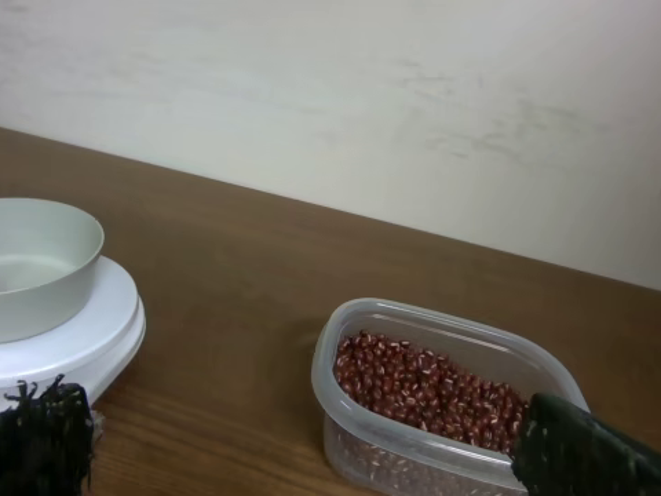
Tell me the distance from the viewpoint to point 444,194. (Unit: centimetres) 60.5 centimetres
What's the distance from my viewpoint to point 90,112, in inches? 24.6 inches
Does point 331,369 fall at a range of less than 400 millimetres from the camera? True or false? true
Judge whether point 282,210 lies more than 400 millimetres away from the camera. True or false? true
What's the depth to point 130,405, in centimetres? 28.7 centimetres
